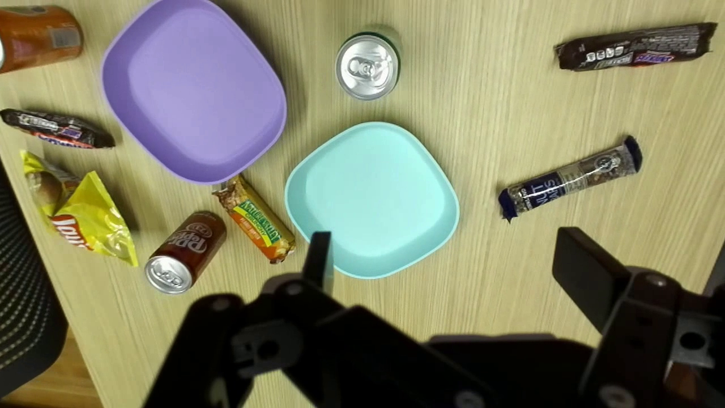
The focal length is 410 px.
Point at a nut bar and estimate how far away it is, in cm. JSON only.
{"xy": [257, 221], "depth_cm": 51.6}
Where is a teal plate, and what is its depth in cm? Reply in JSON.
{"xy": [369, 190], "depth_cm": 51.0}
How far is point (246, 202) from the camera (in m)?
0.51
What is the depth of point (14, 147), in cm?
52.7
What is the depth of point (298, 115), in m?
0.48
